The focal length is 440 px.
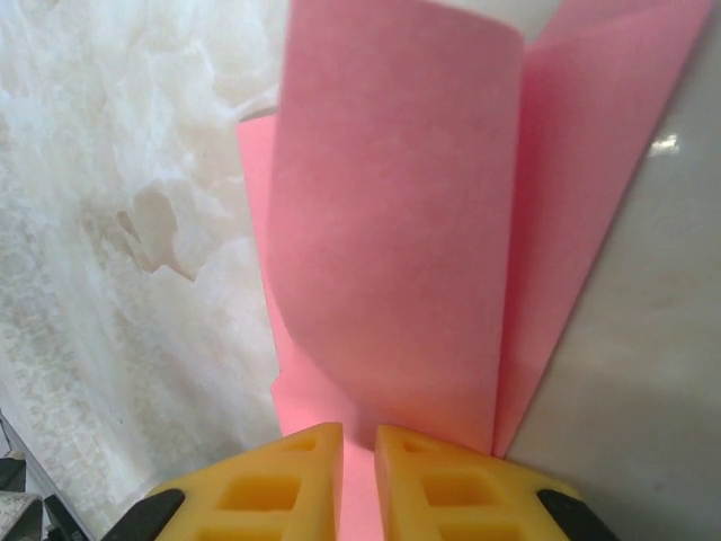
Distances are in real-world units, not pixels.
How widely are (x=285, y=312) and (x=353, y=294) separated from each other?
0.074 ft

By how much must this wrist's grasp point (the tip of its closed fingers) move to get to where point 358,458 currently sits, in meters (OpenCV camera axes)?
(-0.001, 0.005, 0.005)

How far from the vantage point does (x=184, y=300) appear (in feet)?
0.43

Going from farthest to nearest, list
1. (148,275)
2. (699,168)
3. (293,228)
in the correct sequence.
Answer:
(148,275)
(293,228)
(699,168)

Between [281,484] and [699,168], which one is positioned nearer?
[699,168]

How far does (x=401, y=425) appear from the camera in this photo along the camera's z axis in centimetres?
8.6

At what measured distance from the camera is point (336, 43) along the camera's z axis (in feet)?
0.23

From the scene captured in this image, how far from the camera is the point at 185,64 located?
99 mm

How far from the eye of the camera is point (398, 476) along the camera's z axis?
0.220 feet

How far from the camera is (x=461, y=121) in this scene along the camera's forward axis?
0.203ft

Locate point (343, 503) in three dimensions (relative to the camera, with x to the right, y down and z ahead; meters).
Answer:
(-0.004, 0.056, 0.108)

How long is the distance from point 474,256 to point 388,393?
0.04 meters

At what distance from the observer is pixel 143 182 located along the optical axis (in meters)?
0.13

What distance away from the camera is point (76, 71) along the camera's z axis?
0.14 metres

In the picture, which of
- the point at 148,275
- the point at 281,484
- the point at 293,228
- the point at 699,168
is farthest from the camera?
the point at 148,275

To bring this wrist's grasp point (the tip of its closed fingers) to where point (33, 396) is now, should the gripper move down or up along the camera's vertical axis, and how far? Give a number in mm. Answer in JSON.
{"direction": "down", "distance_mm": 62}

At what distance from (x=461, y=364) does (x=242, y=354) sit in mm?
66

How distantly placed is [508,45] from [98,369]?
227 mm

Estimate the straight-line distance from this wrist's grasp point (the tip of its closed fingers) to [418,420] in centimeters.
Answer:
1.7

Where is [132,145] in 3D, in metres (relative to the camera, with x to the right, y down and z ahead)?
(-0.066, -0.037, 0.126)

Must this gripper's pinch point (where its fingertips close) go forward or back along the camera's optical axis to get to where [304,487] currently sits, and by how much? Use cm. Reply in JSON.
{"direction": "back", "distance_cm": 2.8}

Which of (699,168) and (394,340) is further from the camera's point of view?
(394,340)

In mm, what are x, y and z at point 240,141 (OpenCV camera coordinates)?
(-25, -28, 93)

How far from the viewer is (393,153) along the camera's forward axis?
0.230 ft

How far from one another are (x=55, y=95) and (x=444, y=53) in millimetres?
152

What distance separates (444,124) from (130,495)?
269mm

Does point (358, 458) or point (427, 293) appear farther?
point (358, 458)
